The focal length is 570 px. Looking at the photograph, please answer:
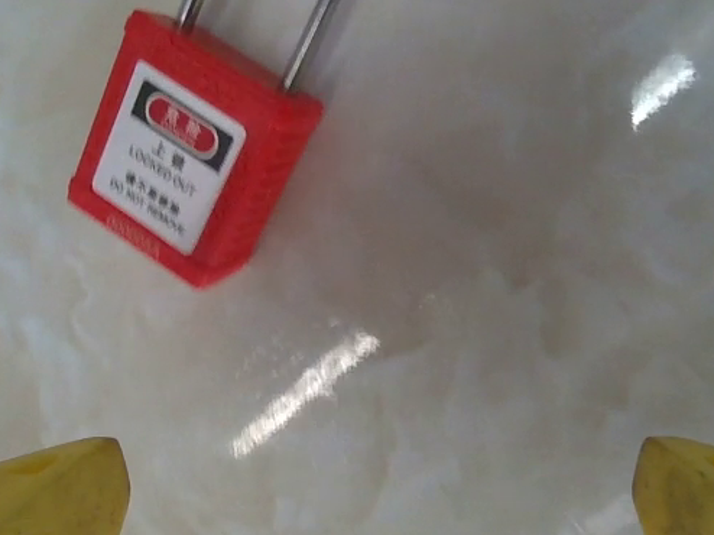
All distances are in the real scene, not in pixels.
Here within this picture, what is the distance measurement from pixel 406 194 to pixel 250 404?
0.229 feet

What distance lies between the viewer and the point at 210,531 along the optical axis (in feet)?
0.55

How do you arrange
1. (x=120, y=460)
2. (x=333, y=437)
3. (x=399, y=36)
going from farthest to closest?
(x=333, y=437)
(x=399, y=36)
(x=120, y=460)

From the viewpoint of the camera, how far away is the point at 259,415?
0.15m

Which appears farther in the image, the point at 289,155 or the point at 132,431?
the point at 132,431

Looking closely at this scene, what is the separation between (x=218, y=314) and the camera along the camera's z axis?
147mm

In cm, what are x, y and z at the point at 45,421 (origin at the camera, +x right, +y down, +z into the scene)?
(-9.4, 4.7, 17.5)

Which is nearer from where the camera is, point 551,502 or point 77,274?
point 551,502

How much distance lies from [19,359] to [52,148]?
0.07 metres

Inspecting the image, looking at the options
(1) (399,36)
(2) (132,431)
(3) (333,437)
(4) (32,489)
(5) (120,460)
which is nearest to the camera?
(4) (32,489)

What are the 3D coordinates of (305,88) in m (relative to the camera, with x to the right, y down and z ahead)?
(-0.011, -0.039, 0.125)

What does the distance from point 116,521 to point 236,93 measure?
3.03 inches

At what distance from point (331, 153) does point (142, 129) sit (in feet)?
0.13

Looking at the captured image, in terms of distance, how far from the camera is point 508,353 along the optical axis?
0.13 meters

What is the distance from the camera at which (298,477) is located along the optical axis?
5.99 inches

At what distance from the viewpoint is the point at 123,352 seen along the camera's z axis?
0.16m

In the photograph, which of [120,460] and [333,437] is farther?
[333,437]

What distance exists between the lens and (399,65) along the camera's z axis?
0.385 feet

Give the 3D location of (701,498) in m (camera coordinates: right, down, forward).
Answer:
(0.047, 0.031, 0.076)

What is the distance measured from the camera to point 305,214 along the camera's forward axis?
0.434ft

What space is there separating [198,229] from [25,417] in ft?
0.35

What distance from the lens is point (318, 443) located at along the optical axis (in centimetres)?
14.7

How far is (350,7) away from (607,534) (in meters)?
0.13
